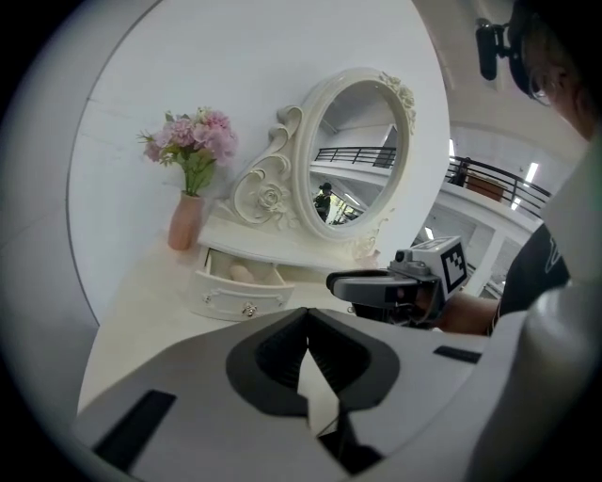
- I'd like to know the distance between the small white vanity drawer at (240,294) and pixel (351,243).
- 51.6 cm.
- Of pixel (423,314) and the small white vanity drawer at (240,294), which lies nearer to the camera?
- Pixel (423,314).
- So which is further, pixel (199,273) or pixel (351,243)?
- Pixel (351,243).
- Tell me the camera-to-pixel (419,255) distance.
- 16.8 cm.
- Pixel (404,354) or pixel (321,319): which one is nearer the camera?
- Pixel (404,354).
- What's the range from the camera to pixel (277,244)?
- 37.2 cm.
